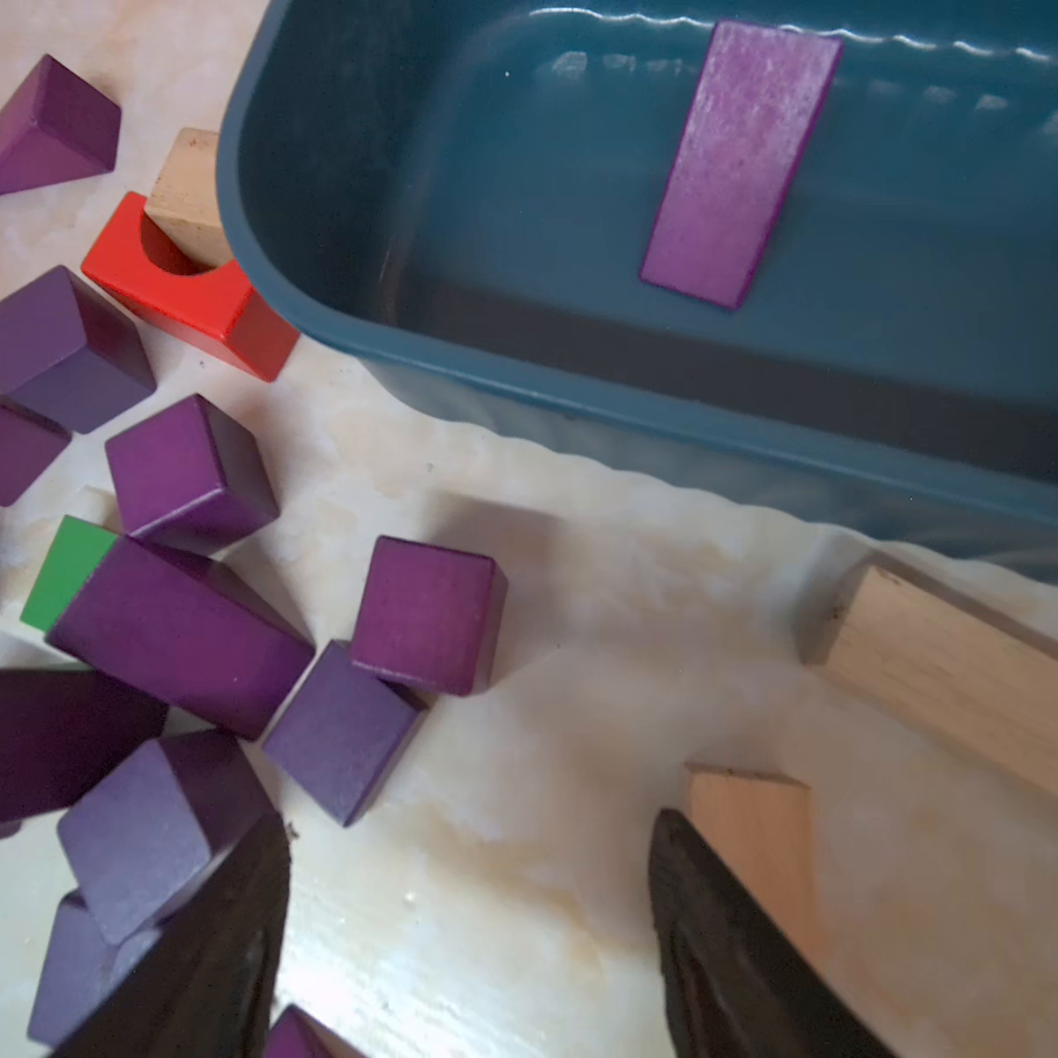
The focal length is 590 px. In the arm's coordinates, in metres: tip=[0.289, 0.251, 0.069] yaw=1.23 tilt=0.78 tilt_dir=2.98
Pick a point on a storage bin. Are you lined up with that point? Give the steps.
Storage bin: pixel (345, 137)
Going straight down, the gripper lands at: (504, 795)
Gap right in the image: about -0.037 m
Gap up in the image: about 0.159 m
Image right, in the arm's axes = (cos(yaw), sin(yaw)) = (cos(1.23), sin(1.23)) = (0.334, 0.942)
Image up, in the arm's axes = (-sin(yaw), cos(yaw)) = (-0.942, 0.334)
Move = gap right * image right + gap up * image up = -0.037 * (0.334, 0.942) + 0.159 * (-0.942, 0.334) = (-0.162, 0.018) m
Goal = tip + move = (0.289, 0.251) + (-0.162, 0.018) = (0.127, 0.269) m
Distance to move = sqrt((-0.162)^2 + 0.018^2) = 0.163 m
Lined up (within 0.02 m)? 0.163 >= 0.02, so no
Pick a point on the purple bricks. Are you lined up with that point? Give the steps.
Purple bricks: pixel (180, 630)
Going straight down, the gripper lands at: (504, 795)
Gap right in the image: about -0.079 m
Gap up in the image: about 0.037 m
Image right, in the arm's axes = (cos(yaw), sin(yaw)) = (cos(1.23), sin(1.23)) = (0.334, 0.942)
Image up, in the arm's axes = (-sin(yaw), cos(yaw)) = (-0.942, 0.334)
Move = gap right * image right + gap up * image up = -0.079 * (0.334, 0.942) + 0.037 * (-0.942, 0.334) = (-0.061, -0.062) m
Goal = tip + move = (0.289, 0.251) + (-0.061, -0.062) = (0.228, 0.189) m
Distance to move = sqrt((-0.061)^2 + (-0.062)^2) = 0.087 m
Lined up (within 0.02 m)? 0.087 >= 0.02, so no
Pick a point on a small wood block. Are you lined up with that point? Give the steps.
Small wood block: pixel (749, 825)
Going straight down, the gripper lands at: (504, 795)
Gap right in the image: about 0.053 m
Gap up in the image: about -0.001 m
Image right, in the arm's axes = (cos(yaw), sin(yaw)) = (cos(1.23), sin(1.23)) = (0.334, 0.942)
Image up, in the arm's axes = (-sin(yaw), cos(yaw)) = (-0.942, 0.334)
Move = gap right * image right + gap up * image up = 0.053 * (0.334, 0.942) + (-0.001) * (-0.942, 0.334) = (0.019, 0.050) m
Goal = tip + move = (0.289, 0.251) + (0.019, 0.050) = (0.308, 0.301) m
Distance to move = sqrt(0.019^2 + 0.050^2) = 0.053 m
Lined up (within 0.02 m)? 0.053 >= 0.02, so no
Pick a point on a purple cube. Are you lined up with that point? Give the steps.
Purple cube: pixel (163, 825)
Going straight down, the gripper lands at: (504, 795)
Gap right in the image: about -0.074 m
Gap up in the image: about -0.004 m
Image right, in the arm's axes = (cos(yaw), sin(yaw)) = (cos(1.23), sin(1.23)) = (0.334, 0.942)
Image up, in the arm's axes = (-sin(yaw), cos(yaw)) = (-0.942, 0.334)
Move = gap right * image right + gap up * image up = -0.074 * (0.334, 0.942) + (-0.004) * (-0.942, 0.334) = (-0.021, -0.071) m
Goal = tip + move = (0.289, 0.251) + (-0.021, -0.071) = (0.268, 0.180) m
Distance to move = sqrt((-0.021)^2 + (-0.071)^2) = 0.074 m
Lined up (within 0.02 m)? 0.074 >= 0.02, so no
